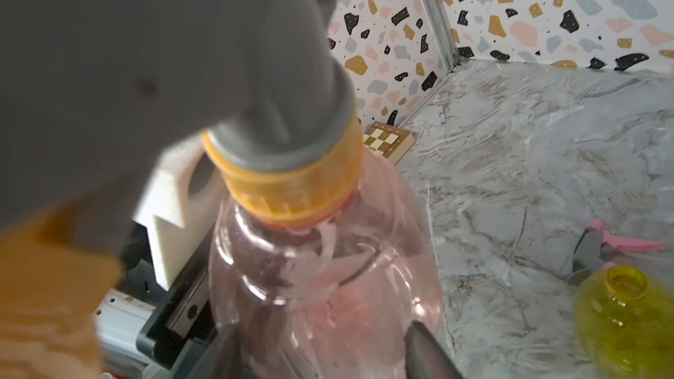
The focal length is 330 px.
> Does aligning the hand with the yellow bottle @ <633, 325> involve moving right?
yes
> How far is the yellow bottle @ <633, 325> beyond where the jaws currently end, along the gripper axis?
approximately 13.1 centimetres
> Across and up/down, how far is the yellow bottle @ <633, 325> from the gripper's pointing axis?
right: 26.4 centimetres, then down: 16.2 centimetres
